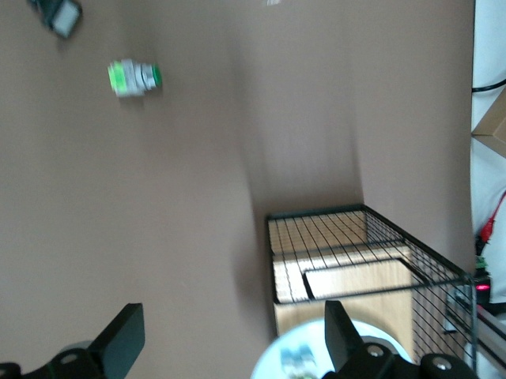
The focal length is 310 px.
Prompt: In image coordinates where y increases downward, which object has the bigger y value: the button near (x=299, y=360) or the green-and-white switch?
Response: the button

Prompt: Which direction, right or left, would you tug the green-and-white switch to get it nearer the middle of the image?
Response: right

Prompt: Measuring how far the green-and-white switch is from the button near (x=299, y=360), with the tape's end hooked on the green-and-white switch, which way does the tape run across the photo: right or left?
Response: right

